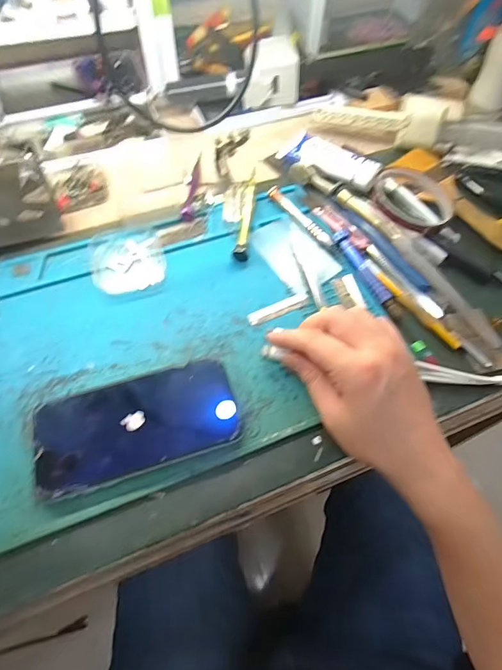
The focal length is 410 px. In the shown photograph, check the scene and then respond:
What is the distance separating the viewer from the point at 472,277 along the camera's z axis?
1.266 ft

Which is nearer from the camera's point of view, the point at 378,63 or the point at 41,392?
the point at 41,392

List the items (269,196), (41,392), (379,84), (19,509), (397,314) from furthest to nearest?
(379,84)
(269,196)
(397,314)
(41,392)
(19,509)

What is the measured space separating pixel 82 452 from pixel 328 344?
0.620 feet

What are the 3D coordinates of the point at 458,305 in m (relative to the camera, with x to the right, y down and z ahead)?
(0.184, -0.026, 0.361)

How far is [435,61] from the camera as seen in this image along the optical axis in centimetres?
51.8

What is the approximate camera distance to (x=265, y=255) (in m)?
0.390

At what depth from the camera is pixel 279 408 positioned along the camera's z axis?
0.316 metres

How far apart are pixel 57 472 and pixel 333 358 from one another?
20.5cm

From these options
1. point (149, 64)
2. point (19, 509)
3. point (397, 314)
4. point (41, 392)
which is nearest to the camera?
point (19, 509)

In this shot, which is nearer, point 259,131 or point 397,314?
point 397,314

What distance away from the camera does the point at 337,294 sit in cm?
37.1

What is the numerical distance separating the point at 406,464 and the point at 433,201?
0.293 metres

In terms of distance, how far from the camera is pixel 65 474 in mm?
280

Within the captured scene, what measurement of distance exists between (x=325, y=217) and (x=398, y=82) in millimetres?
277

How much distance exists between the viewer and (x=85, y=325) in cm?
34.8

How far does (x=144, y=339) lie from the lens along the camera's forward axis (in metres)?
0.345

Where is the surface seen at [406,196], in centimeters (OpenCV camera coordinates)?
(16.4, -14.7, 42.9)

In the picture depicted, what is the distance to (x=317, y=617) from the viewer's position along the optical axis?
1.539ft

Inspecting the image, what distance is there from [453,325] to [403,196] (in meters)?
0.158

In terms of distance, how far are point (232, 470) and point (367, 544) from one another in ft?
0.958

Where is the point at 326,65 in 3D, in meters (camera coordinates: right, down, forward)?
(0.096, -0.343, 0.516)

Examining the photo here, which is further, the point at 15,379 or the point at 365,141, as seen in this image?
the point at 365,141
